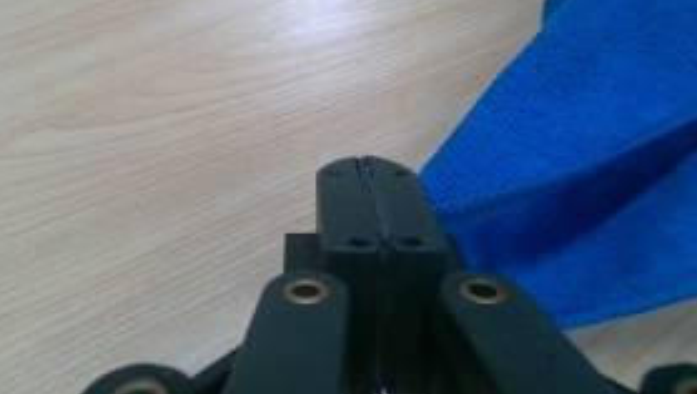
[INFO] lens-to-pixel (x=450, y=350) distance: 3 inches
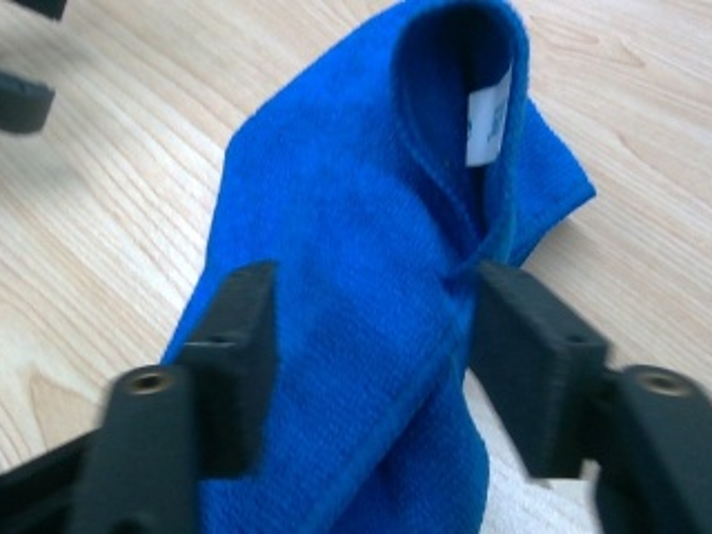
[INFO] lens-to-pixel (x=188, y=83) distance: 9 inches
